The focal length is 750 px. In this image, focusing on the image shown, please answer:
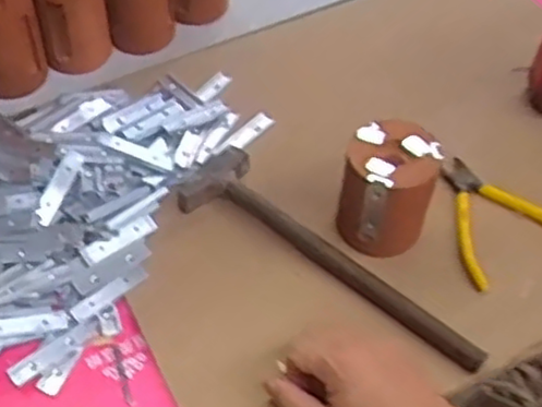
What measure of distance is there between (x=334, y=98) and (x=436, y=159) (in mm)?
308

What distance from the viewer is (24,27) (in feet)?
2.499

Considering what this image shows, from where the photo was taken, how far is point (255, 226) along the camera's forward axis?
2.282 ft

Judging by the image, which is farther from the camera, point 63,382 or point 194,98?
point 194,98

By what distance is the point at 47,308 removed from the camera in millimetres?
643

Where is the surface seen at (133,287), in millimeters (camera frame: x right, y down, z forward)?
(-125, 76, 669)

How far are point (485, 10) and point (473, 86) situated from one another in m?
0.083

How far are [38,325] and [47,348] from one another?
2.2 centimetres

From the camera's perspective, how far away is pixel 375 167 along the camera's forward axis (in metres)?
0.635

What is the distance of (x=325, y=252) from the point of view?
0.678 meters

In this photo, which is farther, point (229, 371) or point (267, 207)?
point (267, 207)

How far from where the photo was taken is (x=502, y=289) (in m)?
0.675

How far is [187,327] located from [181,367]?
0.036 m

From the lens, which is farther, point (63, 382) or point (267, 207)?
point (267, 207)

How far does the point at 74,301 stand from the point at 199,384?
0.137 m

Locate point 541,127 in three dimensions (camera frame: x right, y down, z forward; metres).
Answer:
(0.271, -0.075, 0.811)

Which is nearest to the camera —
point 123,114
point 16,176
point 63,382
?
point 63,382

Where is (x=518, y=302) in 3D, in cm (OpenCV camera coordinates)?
(21.0, 8.6, 66.9)

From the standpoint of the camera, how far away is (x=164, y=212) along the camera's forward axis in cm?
70.7

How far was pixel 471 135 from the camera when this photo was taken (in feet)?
2.886

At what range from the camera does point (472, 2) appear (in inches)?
32.83

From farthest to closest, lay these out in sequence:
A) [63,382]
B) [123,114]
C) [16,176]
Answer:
[123,114]
[16,176]
[63,382]

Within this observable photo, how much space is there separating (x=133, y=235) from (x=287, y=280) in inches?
5.87
